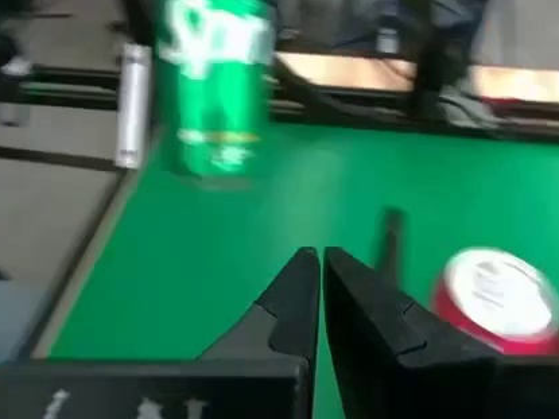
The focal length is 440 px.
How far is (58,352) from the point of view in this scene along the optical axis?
396mm

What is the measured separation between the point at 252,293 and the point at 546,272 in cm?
29.3

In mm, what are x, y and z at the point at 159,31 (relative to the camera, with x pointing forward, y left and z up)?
(241, 67, 99)

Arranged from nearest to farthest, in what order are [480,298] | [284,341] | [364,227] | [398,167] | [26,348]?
[284,341] < [480,298] < [26,348] < [364,227] < [398,167]

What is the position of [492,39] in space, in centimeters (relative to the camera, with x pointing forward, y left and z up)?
(234.5, -117.3, 93.4)

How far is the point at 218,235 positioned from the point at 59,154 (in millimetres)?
1646

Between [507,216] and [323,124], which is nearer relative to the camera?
[507,216]

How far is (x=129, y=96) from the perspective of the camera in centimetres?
54.4

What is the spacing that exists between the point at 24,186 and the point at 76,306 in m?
1.546

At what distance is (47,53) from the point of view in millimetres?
2303

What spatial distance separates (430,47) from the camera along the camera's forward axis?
0.482 metres

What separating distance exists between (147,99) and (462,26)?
1.262 feet

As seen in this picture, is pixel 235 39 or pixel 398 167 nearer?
pixel 235 39

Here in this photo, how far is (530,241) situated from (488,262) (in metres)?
0.256

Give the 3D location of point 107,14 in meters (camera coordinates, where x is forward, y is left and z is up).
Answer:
(2.582, 1.030, 1.169)

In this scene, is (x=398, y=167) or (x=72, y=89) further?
(x=72, y=89)

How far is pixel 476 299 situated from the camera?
9.15 inches

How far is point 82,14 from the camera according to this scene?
102.66 inches

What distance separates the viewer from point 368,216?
48.7 cm

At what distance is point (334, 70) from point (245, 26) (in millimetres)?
460

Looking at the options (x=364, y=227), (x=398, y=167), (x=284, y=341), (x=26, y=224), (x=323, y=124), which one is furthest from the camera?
(x=26, y=224)

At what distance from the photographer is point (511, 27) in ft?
7.950

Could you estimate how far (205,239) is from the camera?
47.3 cm
